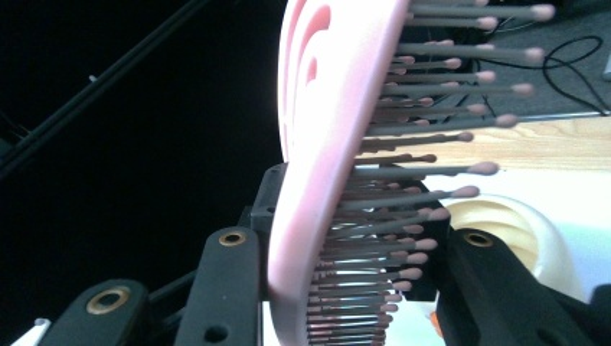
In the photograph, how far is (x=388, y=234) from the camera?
0.074m

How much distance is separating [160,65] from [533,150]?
3.480 ft

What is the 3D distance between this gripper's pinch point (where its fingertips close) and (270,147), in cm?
124.5

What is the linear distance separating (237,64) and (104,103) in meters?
0.489

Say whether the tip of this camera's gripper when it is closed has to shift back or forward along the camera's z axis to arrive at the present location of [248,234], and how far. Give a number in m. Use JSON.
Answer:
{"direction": "back", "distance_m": 0.036}

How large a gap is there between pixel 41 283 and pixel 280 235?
3.839 ft

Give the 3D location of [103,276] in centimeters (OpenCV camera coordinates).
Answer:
(-63.8, 32.7, 98.2)

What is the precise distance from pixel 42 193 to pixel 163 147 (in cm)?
35.1

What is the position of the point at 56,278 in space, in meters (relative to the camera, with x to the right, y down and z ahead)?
(-0.732, 0.314, 0.917)

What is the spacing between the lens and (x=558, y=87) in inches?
45.22

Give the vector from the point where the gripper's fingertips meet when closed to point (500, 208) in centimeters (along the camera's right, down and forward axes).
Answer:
(12.7, 1.8, 10.4)

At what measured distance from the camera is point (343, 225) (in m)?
0.071

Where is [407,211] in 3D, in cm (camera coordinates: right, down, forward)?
(2.3, 0.9, 7.2)

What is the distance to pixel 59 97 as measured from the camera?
900 millimetres

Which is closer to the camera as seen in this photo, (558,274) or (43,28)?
(558,274)

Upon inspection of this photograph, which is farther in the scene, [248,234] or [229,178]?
[229,178]

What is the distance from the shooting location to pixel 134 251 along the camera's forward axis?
40.53 inches

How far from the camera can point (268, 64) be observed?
1.316m

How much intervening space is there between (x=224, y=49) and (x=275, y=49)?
0.249 m

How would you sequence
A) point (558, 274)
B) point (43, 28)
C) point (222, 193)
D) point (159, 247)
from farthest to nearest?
point (222, 193), point (159, 247), point (43, 28), point (558, 274)

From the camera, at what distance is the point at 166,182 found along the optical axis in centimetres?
107.6

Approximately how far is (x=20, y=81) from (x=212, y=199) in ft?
2.119

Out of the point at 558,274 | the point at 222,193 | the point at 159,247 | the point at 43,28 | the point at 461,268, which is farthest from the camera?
the point at 222,193

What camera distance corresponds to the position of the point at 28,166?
856 millimetres

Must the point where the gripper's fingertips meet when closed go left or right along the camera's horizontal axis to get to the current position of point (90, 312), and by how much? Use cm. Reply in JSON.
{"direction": "left", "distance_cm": 4.6}

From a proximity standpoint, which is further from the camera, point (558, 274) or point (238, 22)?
point (238, 22)

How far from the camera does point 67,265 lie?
3.049ft
